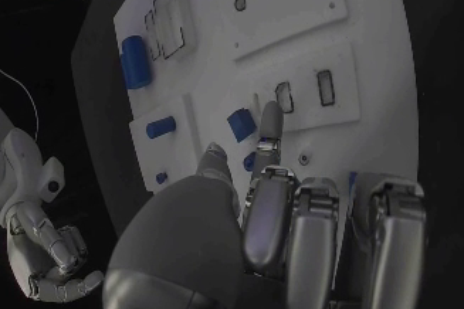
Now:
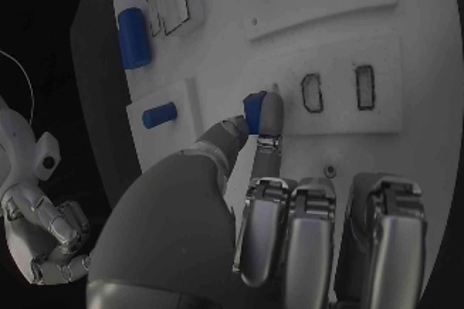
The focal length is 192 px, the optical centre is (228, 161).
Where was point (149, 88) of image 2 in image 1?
[150, 105]
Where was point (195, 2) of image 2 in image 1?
[188, 30]
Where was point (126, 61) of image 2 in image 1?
[129, 82]
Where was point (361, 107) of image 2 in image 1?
[324, 104]
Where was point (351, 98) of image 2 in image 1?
[315, 98]
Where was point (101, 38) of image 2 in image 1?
[103, 62]
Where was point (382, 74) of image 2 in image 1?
[338, 75]
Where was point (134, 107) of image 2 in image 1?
[137, 122]
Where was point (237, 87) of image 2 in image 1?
[225, 99]
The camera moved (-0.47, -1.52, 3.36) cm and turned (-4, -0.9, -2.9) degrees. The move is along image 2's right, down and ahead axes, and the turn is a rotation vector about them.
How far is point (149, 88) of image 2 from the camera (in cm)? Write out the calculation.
Same point in image 1: (150, 105)
Lens distortion: too large to triangulate
Depth ≈ 23.9 cm
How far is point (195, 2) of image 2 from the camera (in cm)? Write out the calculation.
Same point in image 1: (188, 30)
Lens distortion: too large to triangulate
Depth ≈ 15.1 cm
